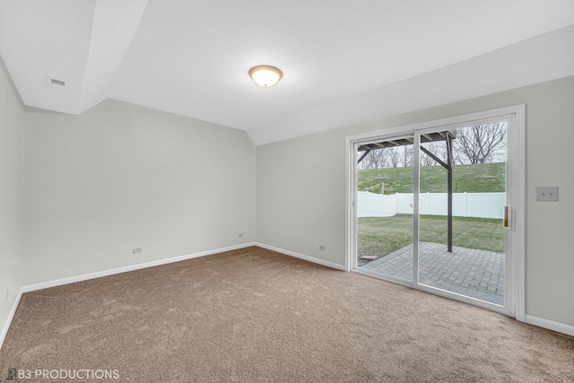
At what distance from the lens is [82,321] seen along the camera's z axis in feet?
7.08

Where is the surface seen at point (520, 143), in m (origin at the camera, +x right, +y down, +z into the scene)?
(2.20, -0.46, 2.22)

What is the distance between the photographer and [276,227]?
471cm

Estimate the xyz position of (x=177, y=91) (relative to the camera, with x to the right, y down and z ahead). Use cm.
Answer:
(-144, -131, 309)

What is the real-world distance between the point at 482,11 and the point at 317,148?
2578 mm

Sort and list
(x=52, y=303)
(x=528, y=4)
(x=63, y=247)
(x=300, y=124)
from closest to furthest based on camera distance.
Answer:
(x=528, y=4)
(x=52, y=303)
(x=63, y=247)
(x=300, y=124)

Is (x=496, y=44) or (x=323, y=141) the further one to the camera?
(x=323, y=141)

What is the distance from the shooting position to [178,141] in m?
3.99

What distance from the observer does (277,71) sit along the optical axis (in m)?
2.49

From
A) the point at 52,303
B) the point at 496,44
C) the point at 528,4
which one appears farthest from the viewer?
the point at 52,303

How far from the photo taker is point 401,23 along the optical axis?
1797mm

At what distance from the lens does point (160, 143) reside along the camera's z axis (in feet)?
12.5

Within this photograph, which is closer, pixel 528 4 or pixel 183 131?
pixel 528 4

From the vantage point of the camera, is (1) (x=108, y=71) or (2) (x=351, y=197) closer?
(1) (x=108, y=71)

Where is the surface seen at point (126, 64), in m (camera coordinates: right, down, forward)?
(-1.64, -1.29, 2.39)

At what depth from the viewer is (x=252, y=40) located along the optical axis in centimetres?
202

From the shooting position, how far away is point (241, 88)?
9.76 ft

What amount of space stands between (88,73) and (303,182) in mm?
3116

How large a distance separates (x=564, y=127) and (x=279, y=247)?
4.01 meters

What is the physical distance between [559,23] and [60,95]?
4478 mm

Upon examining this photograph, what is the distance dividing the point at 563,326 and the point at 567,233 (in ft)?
2.60

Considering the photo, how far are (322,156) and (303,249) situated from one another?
169 centimetres

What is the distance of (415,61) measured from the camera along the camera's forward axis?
2.29 metres
